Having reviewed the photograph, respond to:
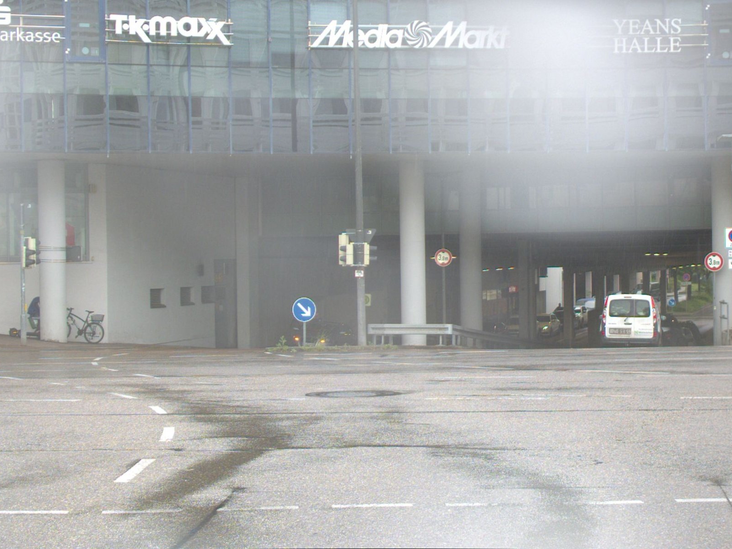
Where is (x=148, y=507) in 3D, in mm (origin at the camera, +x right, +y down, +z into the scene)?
(-1387, 1472, 9975)

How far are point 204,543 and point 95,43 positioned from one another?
37469 millimetres

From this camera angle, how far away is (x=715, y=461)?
39.5ft

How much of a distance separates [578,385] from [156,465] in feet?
31.8

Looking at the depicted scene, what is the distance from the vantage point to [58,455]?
42.6 feet

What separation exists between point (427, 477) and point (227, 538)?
9.60 feet

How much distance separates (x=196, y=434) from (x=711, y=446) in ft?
15.7

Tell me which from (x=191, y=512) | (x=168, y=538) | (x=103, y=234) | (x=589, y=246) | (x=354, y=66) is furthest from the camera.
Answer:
(x=589, y=246)

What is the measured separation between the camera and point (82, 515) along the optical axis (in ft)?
31.4

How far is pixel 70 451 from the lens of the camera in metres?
13.1

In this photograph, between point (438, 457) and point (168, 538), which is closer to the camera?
point (168, 538)

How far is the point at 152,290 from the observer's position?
5227 centimetres

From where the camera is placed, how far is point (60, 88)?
44273mm

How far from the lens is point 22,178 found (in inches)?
1927

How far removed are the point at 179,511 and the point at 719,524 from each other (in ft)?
10.7

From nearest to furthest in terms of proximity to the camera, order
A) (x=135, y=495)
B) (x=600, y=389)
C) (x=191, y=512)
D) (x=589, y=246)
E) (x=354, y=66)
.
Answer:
(x=191, y=512) → (x=135, y=495) → (x=600, y=389) → (x=354, y=66) → (x=589, y=246)

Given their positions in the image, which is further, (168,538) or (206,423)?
(206,423)

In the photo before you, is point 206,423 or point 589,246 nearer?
point 206,423

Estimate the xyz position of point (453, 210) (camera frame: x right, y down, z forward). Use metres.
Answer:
(3.26, -2.40, 58.72)

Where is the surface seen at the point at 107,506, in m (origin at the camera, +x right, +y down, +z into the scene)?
(-1.66, 1.48, 10.06)

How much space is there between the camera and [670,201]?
5619cm

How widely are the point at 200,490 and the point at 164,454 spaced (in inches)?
91.9

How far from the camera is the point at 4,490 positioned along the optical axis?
10.8 metres
